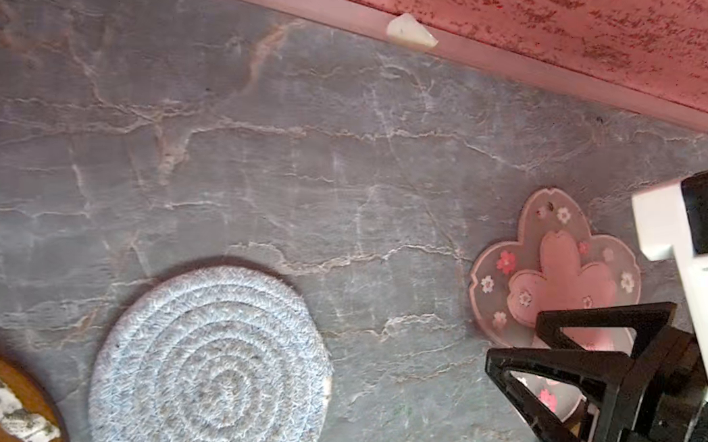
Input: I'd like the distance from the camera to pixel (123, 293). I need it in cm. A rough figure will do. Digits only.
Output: 22
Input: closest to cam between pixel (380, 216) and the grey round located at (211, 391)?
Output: grey round located at (211, 391)
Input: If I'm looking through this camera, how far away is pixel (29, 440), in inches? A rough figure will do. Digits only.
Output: 7
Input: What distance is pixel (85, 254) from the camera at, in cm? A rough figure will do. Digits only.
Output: 22
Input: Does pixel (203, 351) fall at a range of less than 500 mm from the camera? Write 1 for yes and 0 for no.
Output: 1
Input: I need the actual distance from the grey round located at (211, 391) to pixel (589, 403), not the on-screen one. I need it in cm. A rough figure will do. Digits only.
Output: 18
